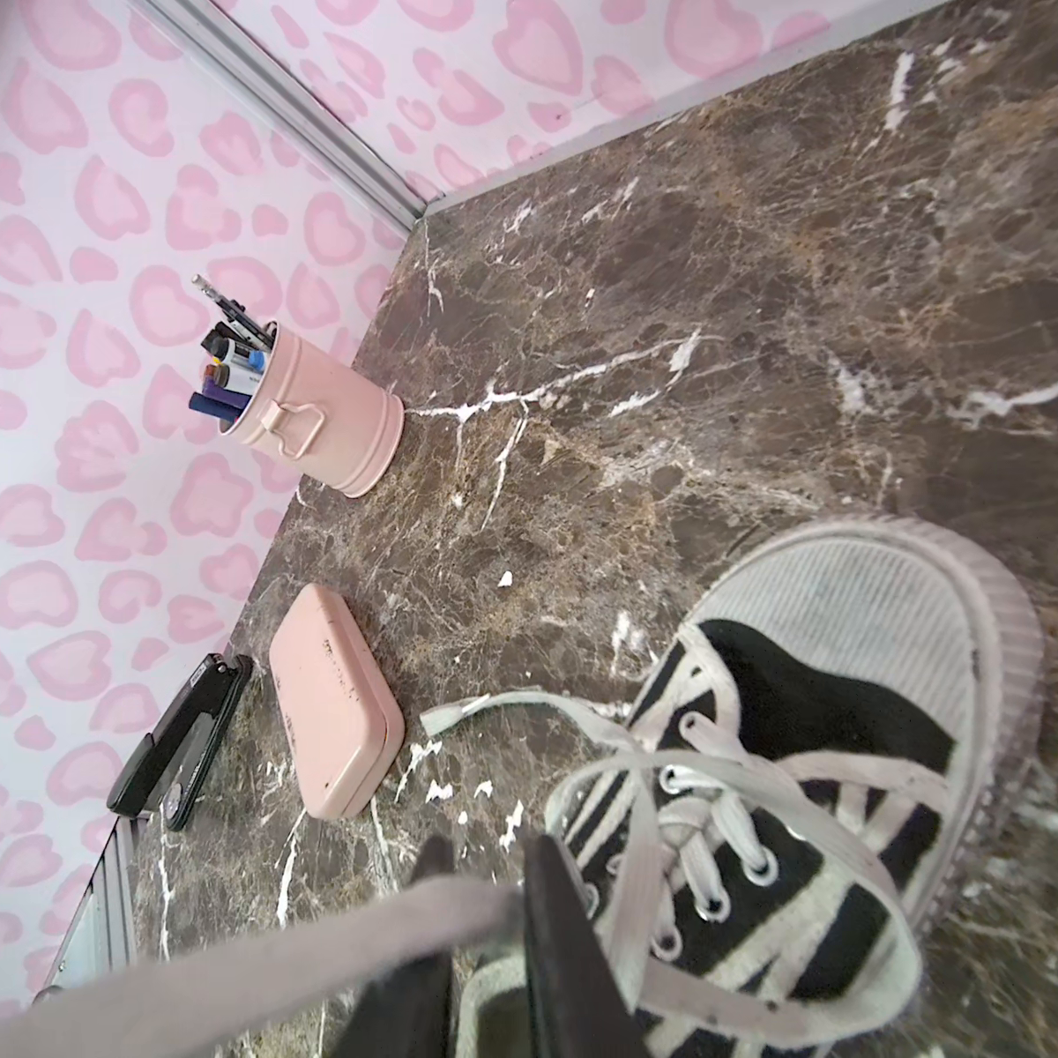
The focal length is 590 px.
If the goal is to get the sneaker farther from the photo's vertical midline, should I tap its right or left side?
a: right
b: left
b
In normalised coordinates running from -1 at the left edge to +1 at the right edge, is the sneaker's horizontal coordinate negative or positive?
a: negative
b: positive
b
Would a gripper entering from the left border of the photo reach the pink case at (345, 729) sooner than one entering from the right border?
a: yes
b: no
a
